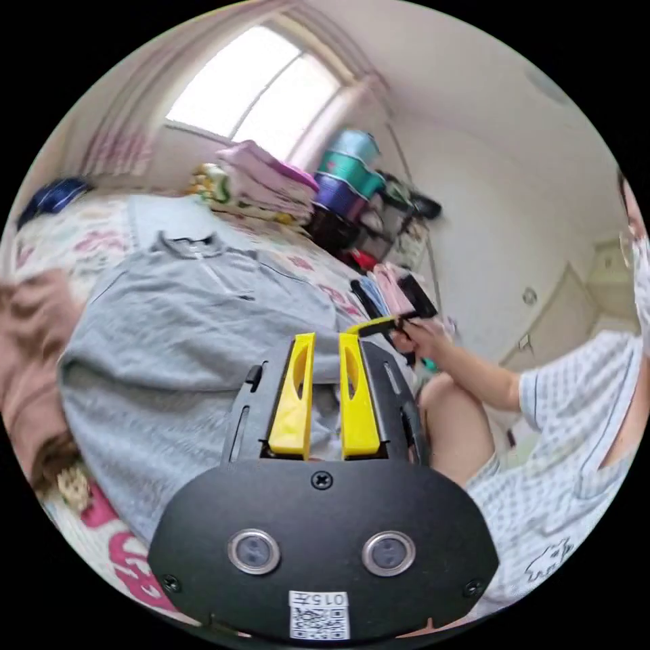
Compare the depth of the point at (324, 450) and the point at (469, 280); which is closer to the camera? Answer: The point at (324, 450) is closest.
need distance the point at (282, 213) to the point at (207, 347) Answer: Around 156.6 centimeters.
Answer this for the image: the point at (182, 208) closer to the camera than the point at (184, 191)? Answer: yep
What depth would a depth sensor at the camera report for the point at (207, 347)? Answer: Somewhere near 28.9 centimeters.
How much extra distance from the camera does the point at (349, 204) have compared with the point at (282, 213)? Answer: 65.5 centimeters farther.
